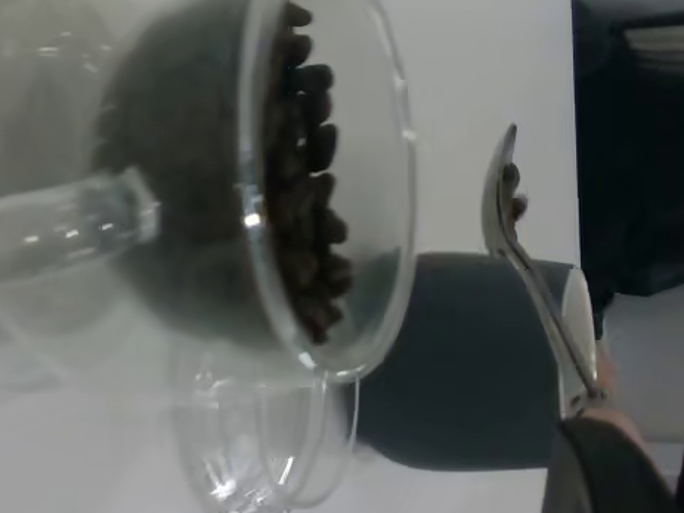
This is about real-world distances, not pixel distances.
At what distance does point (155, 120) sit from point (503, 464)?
242 millimetres

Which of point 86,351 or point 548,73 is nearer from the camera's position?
point 86,351

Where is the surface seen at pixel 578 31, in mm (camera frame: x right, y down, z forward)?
(272, -259, 1073)

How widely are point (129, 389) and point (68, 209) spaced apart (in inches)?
4.60

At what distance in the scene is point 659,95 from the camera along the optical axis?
50.30 inches

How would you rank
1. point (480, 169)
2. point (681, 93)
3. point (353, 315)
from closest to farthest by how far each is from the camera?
point (353, 315) < point (480, 169) < point (681, 93)

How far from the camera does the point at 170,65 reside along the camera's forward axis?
0.167 meters

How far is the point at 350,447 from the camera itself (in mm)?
386

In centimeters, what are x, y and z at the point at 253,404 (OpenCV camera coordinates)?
(-3.1, 5.1, 31.1)

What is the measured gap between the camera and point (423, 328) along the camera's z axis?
1.174ft

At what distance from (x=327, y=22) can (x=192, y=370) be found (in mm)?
124

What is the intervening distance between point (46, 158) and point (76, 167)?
0.41 inches

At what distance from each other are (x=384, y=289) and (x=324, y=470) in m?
0.167

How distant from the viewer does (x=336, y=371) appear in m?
0.188

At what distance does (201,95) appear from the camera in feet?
0.522

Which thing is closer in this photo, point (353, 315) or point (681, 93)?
point (353, 315)

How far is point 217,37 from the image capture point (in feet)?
0.533

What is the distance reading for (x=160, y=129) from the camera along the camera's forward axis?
0.533 ft

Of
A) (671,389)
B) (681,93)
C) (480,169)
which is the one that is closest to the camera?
(480,169)

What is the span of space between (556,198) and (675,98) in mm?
515

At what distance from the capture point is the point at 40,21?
222 millimetres

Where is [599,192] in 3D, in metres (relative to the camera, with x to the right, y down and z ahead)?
(0.360, -0.089, 1.298)

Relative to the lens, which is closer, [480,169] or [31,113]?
[31,113]
